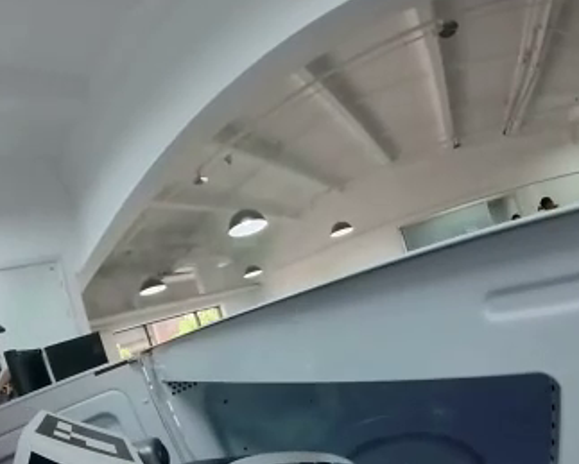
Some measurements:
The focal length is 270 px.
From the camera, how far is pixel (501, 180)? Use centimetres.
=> 497.4 cm
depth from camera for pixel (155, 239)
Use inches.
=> 230.8 in
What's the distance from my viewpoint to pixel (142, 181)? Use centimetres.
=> 191.3 cm
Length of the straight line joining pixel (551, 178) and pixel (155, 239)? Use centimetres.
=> 853.4 cm
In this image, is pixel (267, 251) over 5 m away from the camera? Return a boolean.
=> true
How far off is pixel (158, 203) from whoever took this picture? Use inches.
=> 178.0 in
